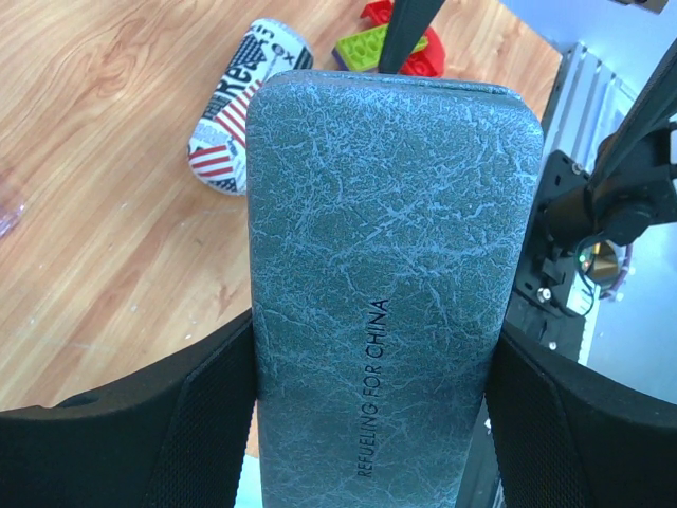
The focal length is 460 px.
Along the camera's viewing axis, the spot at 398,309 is 11 cm out.
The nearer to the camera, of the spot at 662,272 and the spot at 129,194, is the spot at 129,194.
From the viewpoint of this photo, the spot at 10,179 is 31 cm away.
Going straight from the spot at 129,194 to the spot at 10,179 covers 7 cm.
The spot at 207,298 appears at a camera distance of 34 cm.
